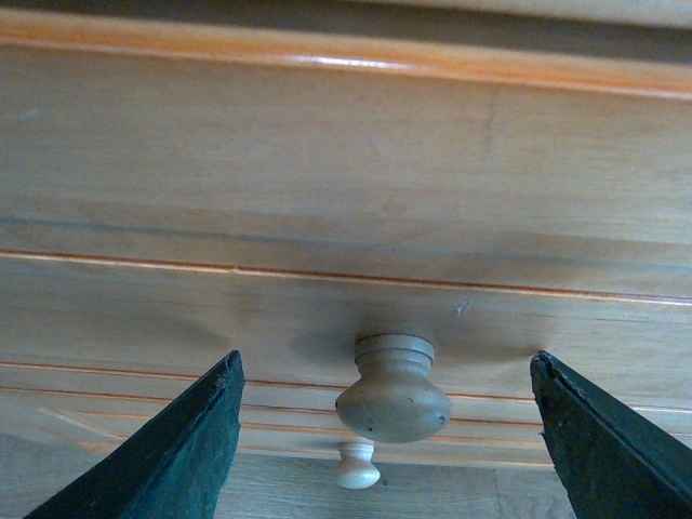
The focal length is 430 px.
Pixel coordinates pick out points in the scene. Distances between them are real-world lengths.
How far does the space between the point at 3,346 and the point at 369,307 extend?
0.099 metres

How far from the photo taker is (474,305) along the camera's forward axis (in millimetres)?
78

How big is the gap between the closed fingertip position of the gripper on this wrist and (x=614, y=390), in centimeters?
7.2

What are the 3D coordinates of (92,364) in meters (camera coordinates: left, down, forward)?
(0.073, 0.029, 0.122)

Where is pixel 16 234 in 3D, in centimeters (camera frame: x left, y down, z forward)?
(5.0, -0.5, 6.4)

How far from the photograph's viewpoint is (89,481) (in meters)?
0.061

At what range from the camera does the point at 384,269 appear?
0.223ft

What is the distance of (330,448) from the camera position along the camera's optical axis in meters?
0.253

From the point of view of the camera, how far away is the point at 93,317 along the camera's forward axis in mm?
89

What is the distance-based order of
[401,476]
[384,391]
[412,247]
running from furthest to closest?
[401,476], [384,391], [412,247]

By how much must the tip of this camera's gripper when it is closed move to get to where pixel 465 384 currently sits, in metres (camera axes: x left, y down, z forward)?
(-0.026, 0.011, 0.021)

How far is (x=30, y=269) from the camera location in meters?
0.072

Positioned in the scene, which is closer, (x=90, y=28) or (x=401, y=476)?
(x=90, y=28)

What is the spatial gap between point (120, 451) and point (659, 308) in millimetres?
94

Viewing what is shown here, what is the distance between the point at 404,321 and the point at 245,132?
0.170 ft

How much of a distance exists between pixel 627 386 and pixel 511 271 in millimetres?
78

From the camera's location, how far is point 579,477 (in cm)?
8.3

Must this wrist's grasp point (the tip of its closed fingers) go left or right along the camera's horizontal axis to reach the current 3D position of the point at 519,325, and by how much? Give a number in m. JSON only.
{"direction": "right", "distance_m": 0.027}

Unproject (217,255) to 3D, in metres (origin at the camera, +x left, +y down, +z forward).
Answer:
(0.020, -0.001, 0.067)

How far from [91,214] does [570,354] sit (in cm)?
9.9

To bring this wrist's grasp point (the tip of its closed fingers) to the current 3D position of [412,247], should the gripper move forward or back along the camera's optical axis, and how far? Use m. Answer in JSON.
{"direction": "back", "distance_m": 0.038}

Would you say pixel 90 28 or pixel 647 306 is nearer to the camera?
pixel 90 28

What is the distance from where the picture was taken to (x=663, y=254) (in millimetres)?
61

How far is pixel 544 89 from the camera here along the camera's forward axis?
4.1 cm

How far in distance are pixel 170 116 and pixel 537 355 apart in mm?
91

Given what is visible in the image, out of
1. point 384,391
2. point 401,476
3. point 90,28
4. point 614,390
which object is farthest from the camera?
point 401,476

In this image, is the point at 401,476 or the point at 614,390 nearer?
the point at 614,390
